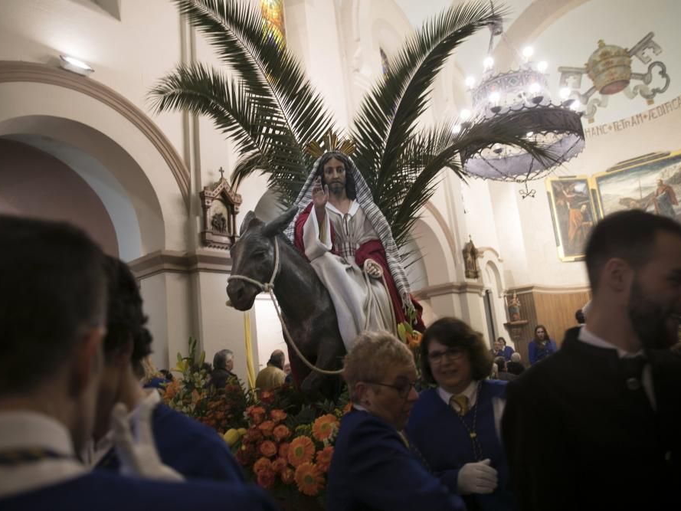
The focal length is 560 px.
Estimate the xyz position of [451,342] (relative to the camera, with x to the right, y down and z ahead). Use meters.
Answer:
(0.50, 0.39, 2.52)

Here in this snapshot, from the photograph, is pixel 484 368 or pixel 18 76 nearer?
pixel 484 368

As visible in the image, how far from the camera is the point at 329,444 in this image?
306 cm

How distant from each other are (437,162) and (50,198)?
5.66 m

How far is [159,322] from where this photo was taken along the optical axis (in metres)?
7.33

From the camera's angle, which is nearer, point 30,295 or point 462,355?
point 30,295

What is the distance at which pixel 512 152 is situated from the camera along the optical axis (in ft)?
53.3

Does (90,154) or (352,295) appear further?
(90,154)

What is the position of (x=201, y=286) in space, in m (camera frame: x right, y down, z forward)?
(-1.87, 0.42, 7.46)

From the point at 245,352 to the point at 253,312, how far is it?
63 cm

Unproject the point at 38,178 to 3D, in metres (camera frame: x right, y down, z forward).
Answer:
(-4.36, -1.12, 7.94)

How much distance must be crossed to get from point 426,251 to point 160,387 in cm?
1053

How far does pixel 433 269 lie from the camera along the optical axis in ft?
47.6

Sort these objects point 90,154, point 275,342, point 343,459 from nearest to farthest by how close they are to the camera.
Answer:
point 343,459 < point 90,154 < point 275,342

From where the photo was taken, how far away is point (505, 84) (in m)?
11.7

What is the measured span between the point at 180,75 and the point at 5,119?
201 cm

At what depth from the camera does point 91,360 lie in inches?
31.5

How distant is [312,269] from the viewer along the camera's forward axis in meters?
4.02

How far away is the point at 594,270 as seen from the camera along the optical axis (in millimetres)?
1459

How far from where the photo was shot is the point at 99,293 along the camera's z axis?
84 centimetres

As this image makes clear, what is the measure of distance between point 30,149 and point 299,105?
4009 millimetres

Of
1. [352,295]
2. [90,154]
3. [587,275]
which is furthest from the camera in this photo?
[90,154]

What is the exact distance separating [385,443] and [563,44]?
21575 millimetres
